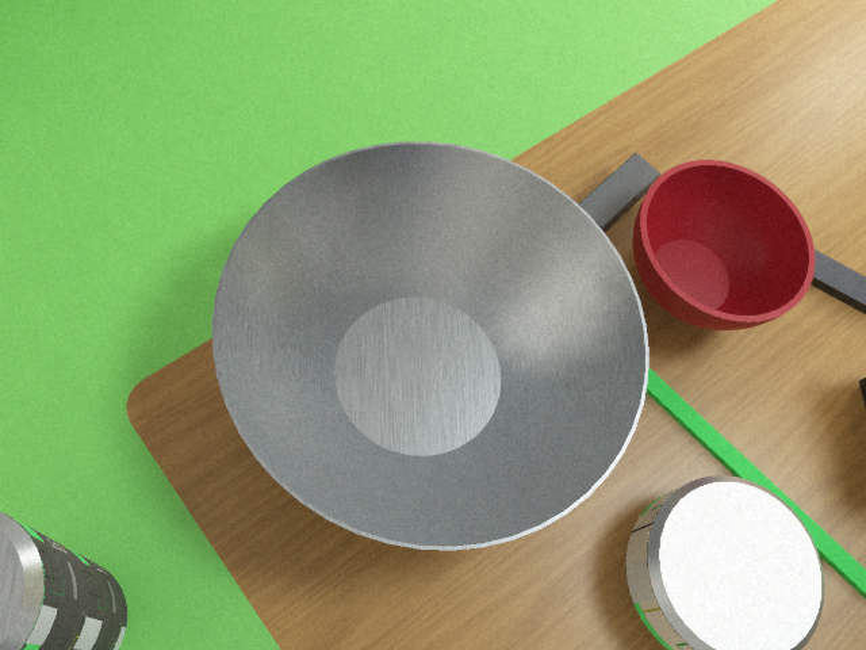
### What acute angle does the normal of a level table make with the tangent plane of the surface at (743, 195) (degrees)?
15°

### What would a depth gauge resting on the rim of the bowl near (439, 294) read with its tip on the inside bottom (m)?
0.06 m

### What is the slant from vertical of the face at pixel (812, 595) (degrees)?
89°

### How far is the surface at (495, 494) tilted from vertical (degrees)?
39°

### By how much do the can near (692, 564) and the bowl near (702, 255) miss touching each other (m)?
0.07 m

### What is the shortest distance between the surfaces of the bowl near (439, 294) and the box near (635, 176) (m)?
0.05 m

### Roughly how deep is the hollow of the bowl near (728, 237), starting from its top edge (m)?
0.04 m

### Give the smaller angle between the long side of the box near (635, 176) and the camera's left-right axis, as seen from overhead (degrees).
46°

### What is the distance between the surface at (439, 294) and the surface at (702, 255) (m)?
0.16 m

